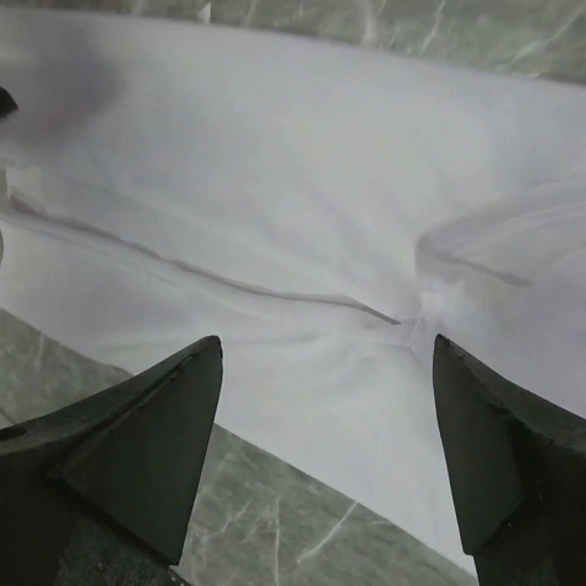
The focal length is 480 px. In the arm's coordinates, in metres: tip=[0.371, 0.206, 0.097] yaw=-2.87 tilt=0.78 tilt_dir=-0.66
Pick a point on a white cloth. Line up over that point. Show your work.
White cloth: pixel (240, 186)
Going straight down, the gripper lands at: (423, 289)
Gap right in the image ~ -0.102 m
Gap up in the image ~ 0.042 m
Image right, in the arm's axes = (cos(yaw), sin(yaw)) = (cos(-2.87), sin(-2.87)) = (-0.963, -0.268)
Image up, in the arm's axes = (-sin(yaw), cos(yaw)) = (0.268, -0.963)
Move = gap right * image right + gap up * image up = -0.102 * (-0.963, -0.268) + 0.042 * (0.268, -0.963) = (0.109, -0.013) m
New position = tip + move = (0.371, 0.206) + (0.109, -0.013) = (0.480, 0.193) m
Length of the move = sqrt(0.109**2 + (-0.013)**2) = 0.110 m
Lined up to begin with (within 0.02 m)? 0.110 >= 0.02, so no
